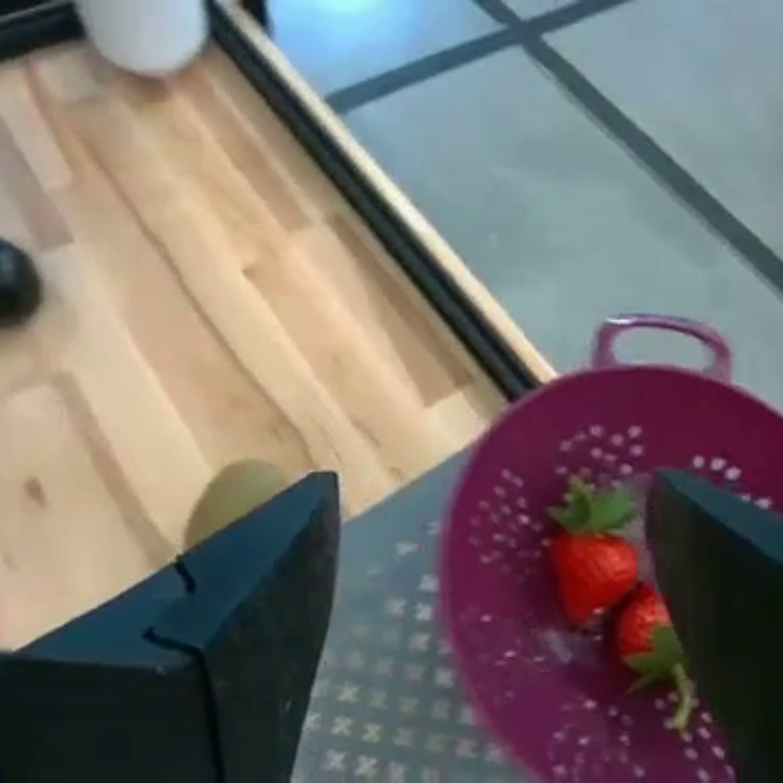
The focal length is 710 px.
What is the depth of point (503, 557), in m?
0.252
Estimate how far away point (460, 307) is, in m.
0.497
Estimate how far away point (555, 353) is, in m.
1.504
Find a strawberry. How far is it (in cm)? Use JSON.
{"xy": [592, 555], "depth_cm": 26.4}
